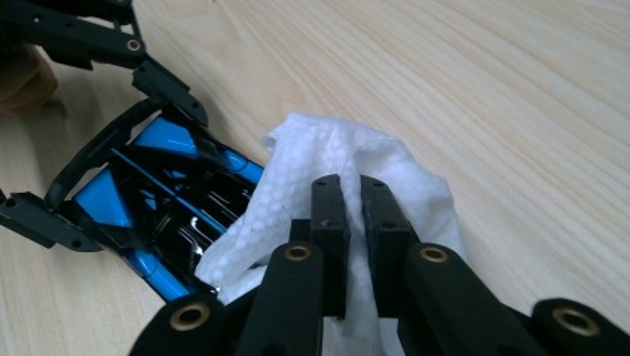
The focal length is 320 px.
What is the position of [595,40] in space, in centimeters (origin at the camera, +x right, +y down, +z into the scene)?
(14.8, -7.2, 16.9)

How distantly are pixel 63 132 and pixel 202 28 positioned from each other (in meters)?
0.11

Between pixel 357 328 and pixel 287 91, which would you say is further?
pixel 287 91

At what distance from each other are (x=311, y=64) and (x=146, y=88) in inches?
3.59

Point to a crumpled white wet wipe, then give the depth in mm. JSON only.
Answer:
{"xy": [308, 152], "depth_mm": 93}

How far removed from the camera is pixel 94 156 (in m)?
0.14

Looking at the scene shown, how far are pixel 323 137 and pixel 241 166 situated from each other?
0.180 feet

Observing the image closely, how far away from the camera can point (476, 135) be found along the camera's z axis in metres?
0.15

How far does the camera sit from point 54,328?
5.48 inches

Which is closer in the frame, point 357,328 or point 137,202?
point 357,328

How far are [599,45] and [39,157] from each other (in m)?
0.32

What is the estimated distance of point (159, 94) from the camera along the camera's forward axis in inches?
5.85

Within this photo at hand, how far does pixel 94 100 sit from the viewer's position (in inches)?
8.14

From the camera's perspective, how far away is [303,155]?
9.3 cm

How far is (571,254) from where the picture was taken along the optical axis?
0.404 feet

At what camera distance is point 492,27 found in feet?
0.61

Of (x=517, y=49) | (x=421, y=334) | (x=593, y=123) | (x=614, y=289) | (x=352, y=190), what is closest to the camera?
(x=421, y=334)

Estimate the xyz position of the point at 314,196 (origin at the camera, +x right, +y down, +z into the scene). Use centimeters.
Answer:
(0.0, 0.5, 8.4)
